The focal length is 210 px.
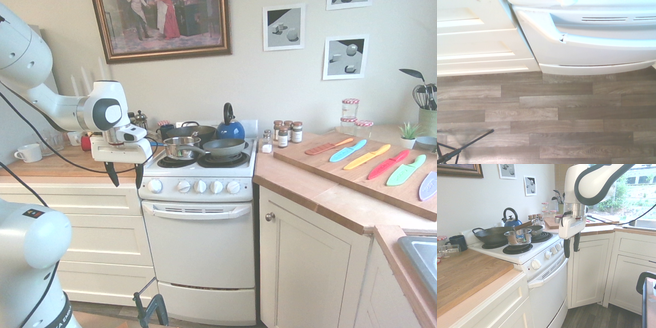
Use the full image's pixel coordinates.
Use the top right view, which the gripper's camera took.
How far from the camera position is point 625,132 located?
1.078 m

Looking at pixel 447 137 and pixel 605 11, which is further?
pixel 447 137

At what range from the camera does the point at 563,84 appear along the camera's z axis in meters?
1.103

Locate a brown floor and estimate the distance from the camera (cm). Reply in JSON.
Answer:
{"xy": [557, 115], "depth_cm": 109.3}

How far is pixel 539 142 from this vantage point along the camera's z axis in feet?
3.568

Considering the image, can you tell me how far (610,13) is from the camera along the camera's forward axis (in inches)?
13.70

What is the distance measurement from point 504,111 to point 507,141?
0.157 m

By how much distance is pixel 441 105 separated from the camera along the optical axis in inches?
43.89

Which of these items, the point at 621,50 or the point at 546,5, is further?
the point at 621,50

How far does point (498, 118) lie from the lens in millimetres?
1102

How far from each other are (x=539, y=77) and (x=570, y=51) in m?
0.515

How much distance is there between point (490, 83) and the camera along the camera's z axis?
43.86 inches

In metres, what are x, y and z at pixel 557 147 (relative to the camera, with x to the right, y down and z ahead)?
(0.053, 0.348, 1.083)

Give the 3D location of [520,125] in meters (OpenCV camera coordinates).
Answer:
(-0.138, 0.241, 1.096)

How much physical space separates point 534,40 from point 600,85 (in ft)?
2.179

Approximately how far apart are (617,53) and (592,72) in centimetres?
32.2

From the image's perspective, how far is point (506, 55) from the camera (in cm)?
66.3
